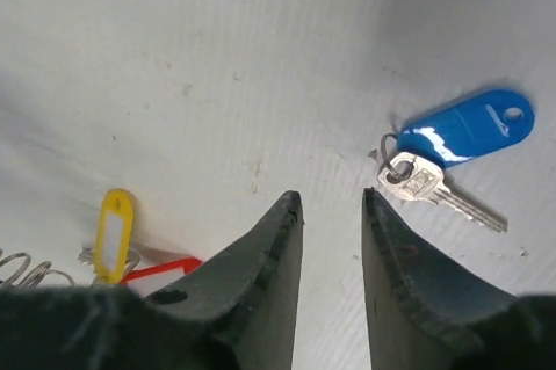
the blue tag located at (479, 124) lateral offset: Right: 4.9 cm.
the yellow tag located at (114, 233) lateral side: Left.
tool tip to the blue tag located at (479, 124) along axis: 2.8 cm.
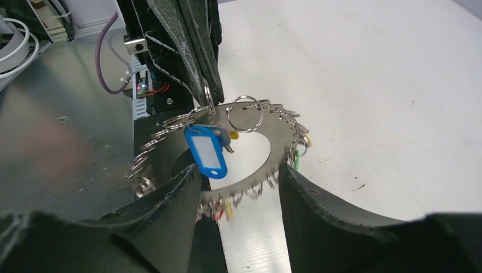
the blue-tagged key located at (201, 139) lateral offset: Left: 2.4 cm.
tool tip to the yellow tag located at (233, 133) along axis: 2.1 cm.
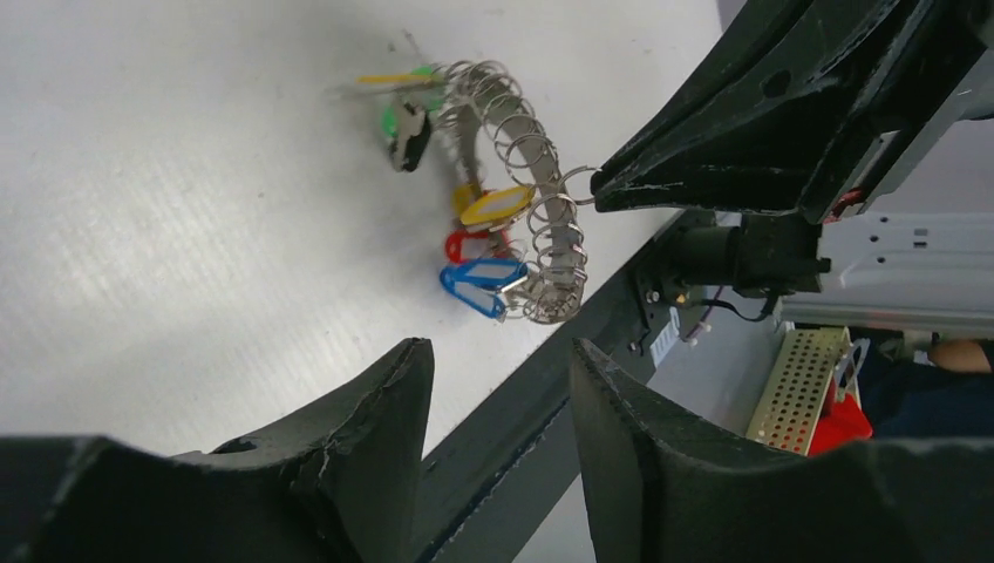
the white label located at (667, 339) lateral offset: Right: 17.7 cm.
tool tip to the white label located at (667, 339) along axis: 22.6 cm.
